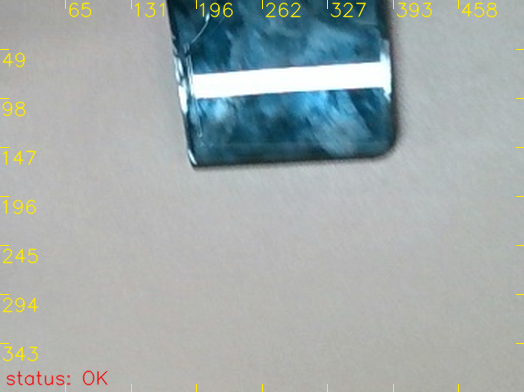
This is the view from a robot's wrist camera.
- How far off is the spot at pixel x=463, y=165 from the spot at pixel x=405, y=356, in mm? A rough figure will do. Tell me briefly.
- Estimated: 70 mm.
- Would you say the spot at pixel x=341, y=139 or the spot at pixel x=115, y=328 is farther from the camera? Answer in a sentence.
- The spot at pixel x=115, y=328 is farther.
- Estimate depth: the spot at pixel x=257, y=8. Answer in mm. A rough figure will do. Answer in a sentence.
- It's roughly 191 mm from the lens.
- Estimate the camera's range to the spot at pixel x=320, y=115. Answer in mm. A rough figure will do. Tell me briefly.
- Estimated at 196 mm.
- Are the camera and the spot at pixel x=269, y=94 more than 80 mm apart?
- Yes.
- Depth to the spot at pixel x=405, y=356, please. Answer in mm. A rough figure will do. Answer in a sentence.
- The camera is 216 mm from the spot at pixel x=405, y=356.
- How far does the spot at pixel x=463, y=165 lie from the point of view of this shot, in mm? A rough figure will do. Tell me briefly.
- 193 mm, roughly.
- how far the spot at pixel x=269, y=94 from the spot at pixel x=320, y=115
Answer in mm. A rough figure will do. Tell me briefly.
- Roughly 18 mm.
